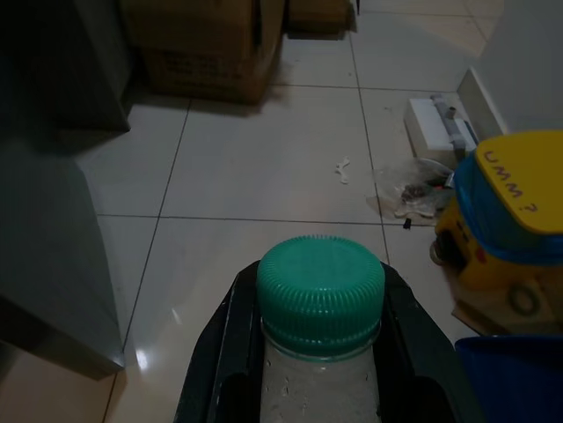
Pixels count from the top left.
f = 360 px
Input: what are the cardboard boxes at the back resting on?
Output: the cardboard boxes are on the tiled floor.
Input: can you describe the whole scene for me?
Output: a bottle with a ridged screw cap is held up close to the camera by a dark gripper, above a floor of pale tiles. there are cardboard boxes at the back, and on the right a colourful tub sits near a clear plastic bag and a white box. the room is fairly dim.
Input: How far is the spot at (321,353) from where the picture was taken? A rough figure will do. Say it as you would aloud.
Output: sixty-nine millimetres
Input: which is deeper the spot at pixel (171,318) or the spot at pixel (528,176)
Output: the spot at pixel (171,318)
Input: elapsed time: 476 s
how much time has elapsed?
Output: 476 s have elapsed.
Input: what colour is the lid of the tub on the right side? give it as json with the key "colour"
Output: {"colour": "yellow"}
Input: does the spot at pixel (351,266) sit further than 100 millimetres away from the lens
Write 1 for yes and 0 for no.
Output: 0
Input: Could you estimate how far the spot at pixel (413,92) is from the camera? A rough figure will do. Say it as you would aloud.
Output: one thousand two hundred thirty-one millimetres
